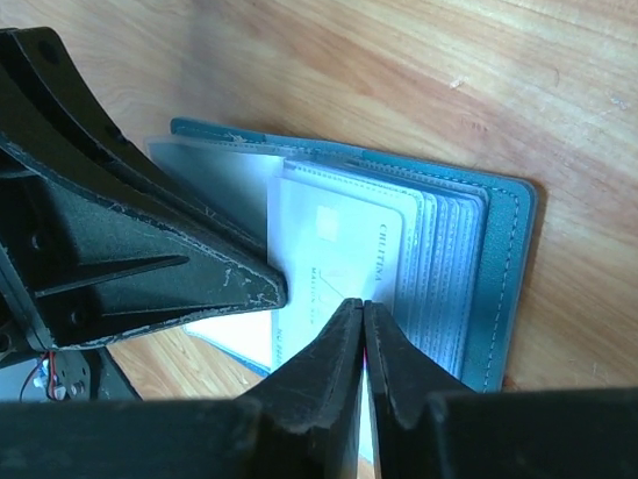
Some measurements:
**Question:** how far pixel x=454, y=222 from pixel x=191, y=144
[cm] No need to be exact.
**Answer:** ~12cm.

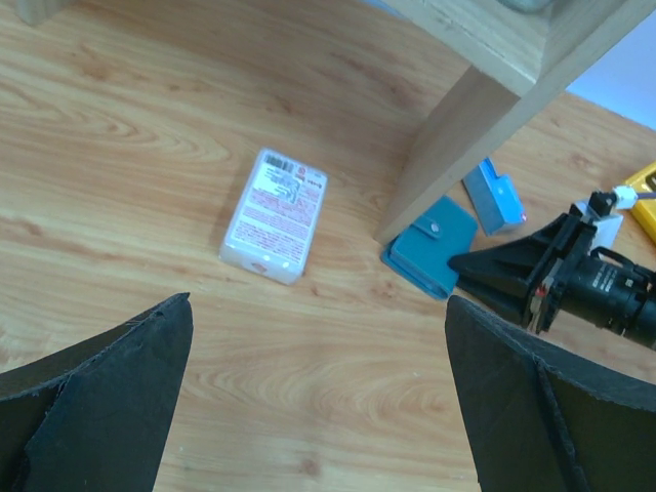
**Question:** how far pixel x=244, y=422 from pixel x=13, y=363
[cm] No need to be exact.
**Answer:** ~16cm.

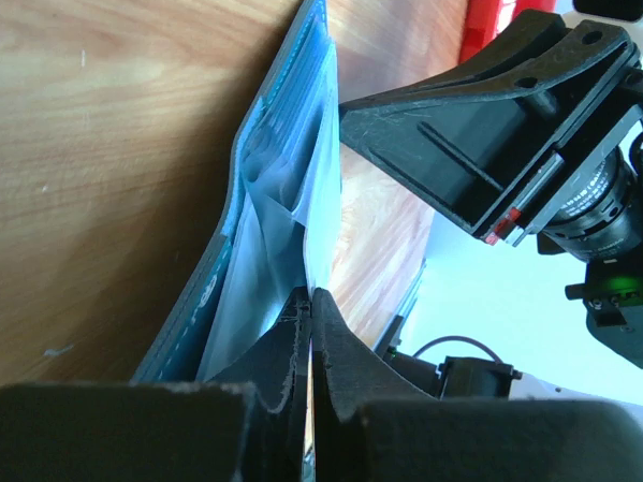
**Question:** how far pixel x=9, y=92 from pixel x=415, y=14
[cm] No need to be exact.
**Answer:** ~27cm.

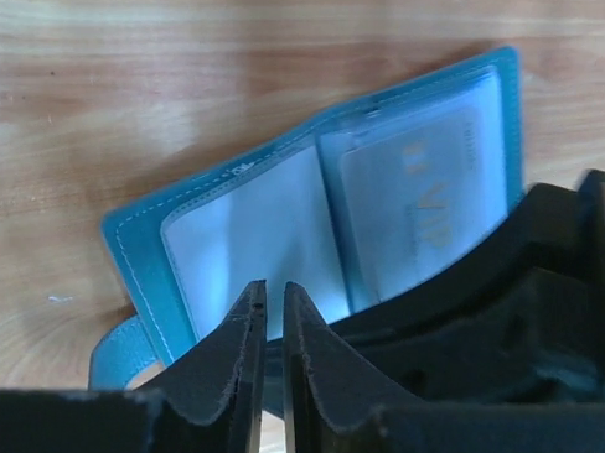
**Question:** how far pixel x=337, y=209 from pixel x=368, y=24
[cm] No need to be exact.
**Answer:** ~6cm.

